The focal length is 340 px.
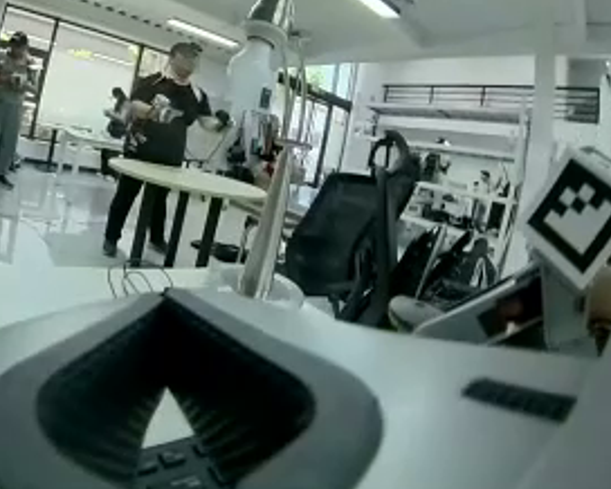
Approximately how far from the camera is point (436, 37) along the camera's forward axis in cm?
416.8

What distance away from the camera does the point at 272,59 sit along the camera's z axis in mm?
362

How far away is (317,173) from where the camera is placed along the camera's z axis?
16.038ft

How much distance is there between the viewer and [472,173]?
4.824 metres

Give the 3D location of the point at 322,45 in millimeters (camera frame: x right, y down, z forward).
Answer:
(404, -2707, 4387)

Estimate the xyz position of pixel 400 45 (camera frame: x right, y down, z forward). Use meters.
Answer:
(1.498, -2.583, 4.380)

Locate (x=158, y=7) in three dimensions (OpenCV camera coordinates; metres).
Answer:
(-1.749, -3.069, 3.399)

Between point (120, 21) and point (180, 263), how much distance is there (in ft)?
11.281

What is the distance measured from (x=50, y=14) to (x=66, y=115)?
1450 mm

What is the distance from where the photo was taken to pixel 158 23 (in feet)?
11.863

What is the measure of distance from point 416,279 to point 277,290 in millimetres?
730

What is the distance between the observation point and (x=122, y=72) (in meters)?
3.641

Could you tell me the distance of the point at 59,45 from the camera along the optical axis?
118.82 inches

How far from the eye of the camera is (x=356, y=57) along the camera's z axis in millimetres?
4422

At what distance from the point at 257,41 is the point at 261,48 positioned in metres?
0.010

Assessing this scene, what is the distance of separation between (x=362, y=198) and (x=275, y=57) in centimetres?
125.2

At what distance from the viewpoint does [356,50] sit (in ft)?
14.429

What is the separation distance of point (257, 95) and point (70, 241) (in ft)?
8.236
